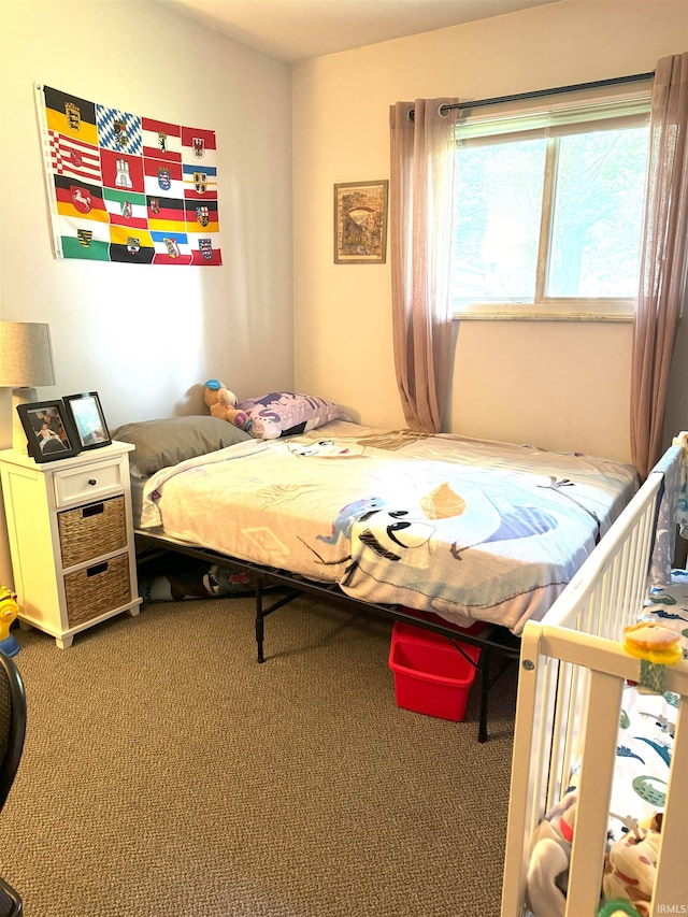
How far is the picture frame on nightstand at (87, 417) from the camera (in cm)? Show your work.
Opposite edges: (79, 393), (95, 448)
Real span ≈ 23.9 cm
Apparent span = sqrt((95 - 79)^2 + (448 - 393)^2) = 57 px
Focal length ≈ 620 px
Depth = focal length * real span / apparent span = 620 * 23.9 / 57 = 260.0 cm
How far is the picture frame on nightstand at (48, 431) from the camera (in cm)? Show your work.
Opposite edges: (41, 401), (56, 460)
Real span ≈ 23.7 cm
Apparent span = sqrt((56 - 41)^2 + (460 - 401)^2) = 61 px
Depth = focal length * real span / apparent span = 620 * 23.7 / 61 = 240.9 cm
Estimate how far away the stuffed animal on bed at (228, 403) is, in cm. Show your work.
Opposite edges: (212, 379), (246, 432)
Real span ≈ 33.0 cm
Apparent span = sqrt((246 - 212)^2 + (432 - 379)^2) = 63 px
Depth = focal length * real span / apparent span = 620 * 33.0 / 63 = 324.8 cm
